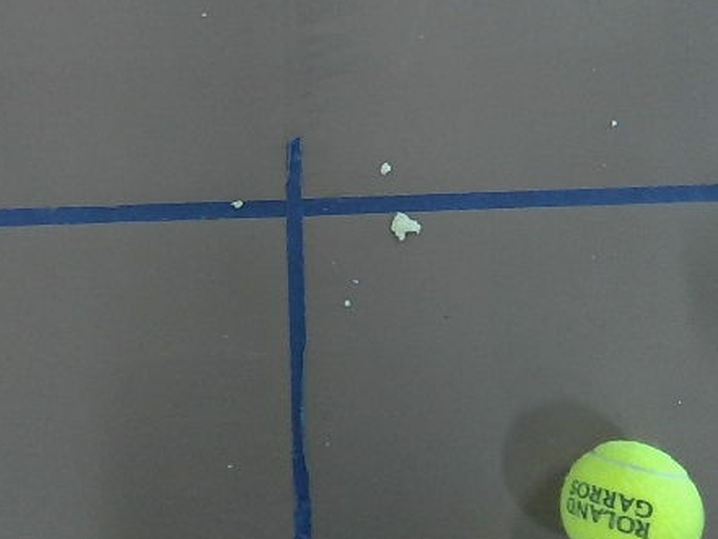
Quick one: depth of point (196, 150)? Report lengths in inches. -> 16.5 in
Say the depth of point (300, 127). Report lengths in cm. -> 42.4 cm
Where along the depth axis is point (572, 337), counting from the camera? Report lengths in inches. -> 17.3 in
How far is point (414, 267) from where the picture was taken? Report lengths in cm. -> 43.1 cm
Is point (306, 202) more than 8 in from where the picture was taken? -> yes
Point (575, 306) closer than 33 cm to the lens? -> no
